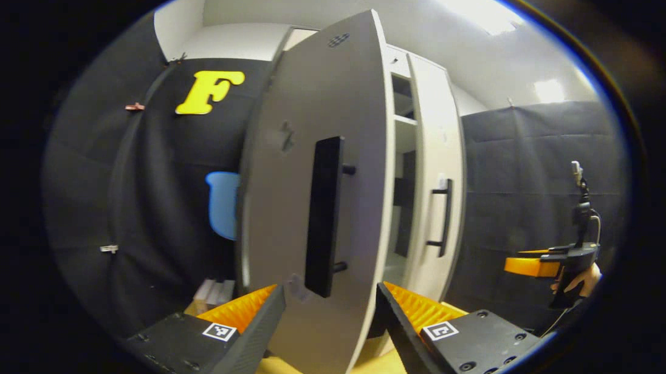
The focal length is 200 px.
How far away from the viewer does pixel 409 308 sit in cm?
9.0

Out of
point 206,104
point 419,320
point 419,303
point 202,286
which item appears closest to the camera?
point 419,320

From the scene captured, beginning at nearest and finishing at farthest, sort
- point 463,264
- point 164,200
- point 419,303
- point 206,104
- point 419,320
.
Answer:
point 419,320, point 419,303, point 164,200, point 206,104, point 463,264

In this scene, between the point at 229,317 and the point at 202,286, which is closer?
the point at 229,317

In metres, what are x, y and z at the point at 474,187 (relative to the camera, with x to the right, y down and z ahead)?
(0.872, -0.004, 0.966)

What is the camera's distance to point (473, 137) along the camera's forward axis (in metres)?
0.990

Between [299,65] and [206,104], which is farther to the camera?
[206,104]

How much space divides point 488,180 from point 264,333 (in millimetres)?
1274

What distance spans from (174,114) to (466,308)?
2.019 meters

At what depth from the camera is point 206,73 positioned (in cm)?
65.4

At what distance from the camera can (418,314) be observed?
81 mm

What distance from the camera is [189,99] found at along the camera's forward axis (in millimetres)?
622

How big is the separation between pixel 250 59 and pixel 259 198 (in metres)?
0.998

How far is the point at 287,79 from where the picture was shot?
30.9 centimetres

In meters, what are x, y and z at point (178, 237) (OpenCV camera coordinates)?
(-0.653, 0.236, 0.607)

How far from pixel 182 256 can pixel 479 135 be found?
178.0cm

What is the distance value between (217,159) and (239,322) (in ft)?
2.605

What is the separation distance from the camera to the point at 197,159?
0.662 metres

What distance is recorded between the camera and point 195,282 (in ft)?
2.040

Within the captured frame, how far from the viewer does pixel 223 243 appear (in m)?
0.704

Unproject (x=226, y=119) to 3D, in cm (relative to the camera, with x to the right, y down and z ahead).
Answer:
(-46.6, -34.3, 72.3)

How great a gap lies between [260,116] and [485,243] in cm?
127.3

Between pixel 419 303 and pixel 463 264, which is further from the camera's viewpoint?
pixel 463 264
